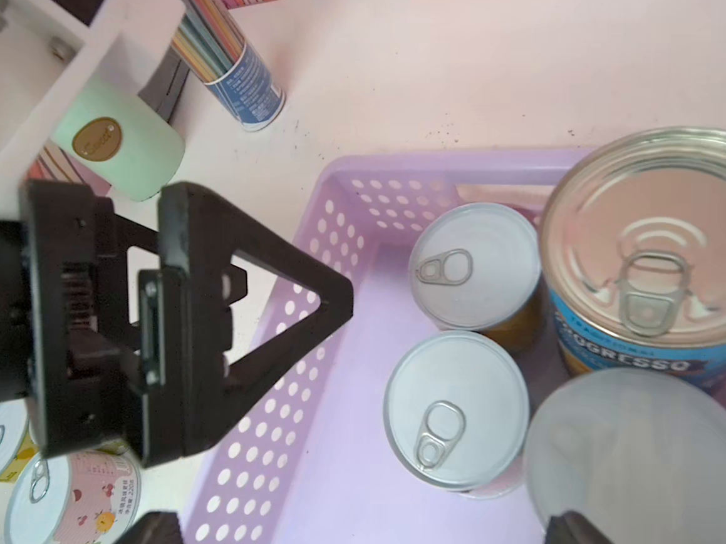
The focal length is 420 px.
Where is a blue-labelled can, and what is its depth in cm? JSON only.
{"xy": [681, 246], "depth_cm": 15.5}
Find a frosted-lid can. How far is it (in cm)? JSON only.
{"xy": [646, 481], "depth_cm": 15.1}
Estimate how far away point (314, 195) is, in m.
0.29
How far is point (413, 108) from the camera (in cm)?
40.9
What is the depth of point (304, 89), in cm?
50.0
